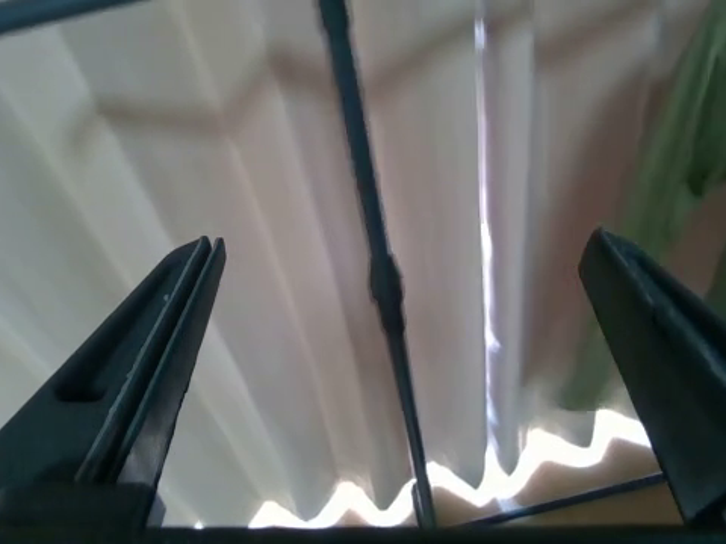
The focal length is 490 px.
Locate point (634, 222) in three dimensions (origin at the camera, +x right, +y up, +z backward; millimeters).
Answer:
(336, 61, -614)

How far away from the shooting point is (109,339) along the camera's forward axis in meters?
0.117

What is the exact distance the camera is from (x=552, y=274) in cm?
76.6

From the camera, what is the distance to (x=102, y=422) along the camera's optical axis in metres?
0.100

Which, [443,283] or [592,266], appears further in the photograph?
[443,283]

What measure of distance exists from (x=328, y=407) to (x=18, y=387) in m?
0.502

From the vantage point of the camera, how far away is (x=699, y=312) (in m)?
0.122

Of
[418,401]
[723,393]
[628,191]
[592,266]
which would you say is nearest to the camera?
[723,393]

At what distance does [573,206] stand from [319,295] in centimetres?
37.7

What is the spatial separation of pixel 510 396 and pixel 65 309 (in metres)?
0.745

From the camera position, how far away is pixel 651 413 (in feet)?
0.413

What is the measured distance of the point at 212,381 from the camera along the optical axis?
811 mm

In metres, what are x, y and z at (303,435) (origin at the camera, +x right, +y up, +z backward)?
(-0.114, -0.314, -0.954)

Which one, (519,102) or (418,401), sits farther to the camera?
(418,401)

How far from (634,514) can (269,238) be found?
950mm

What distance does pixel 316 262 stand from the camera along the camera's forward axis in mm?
657

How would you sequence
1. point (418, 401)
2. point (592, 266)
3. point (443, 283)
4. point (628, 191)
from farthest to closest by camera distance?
point (418, 401) > point (443, 283) > point (628, 191) > point (592, 266)

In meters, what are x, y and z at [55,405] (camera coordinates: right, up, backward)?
(-0.064, -0.028, -0.104)

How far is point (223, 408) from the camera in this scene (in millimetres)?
870

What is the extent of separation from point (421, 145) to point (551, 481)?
0.876 m

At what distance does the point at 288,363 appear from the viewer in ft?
2.702

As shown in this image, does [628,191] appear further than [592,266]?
Yes

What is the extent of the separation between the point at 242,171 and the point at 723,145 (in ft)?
1.731
